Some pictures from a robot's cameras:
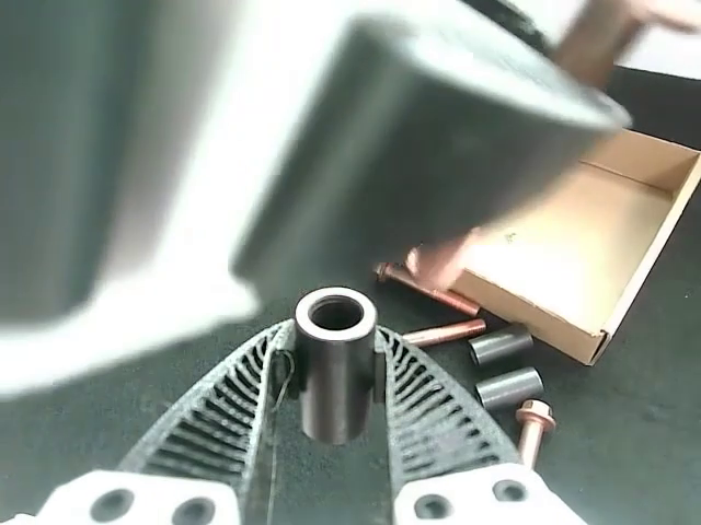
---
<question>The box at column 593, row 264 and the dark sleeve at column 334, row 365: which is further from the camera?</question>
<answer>box</answer>
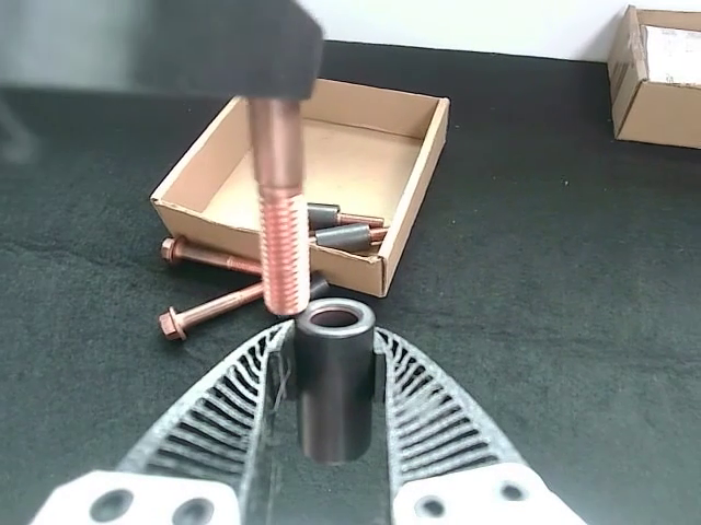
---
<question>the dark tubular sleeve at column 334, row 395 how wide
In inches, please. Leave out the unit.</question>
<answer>0.8</answer>
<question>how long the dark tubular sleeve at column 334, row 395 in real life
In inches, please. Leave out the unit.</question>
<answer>1.7</answer>
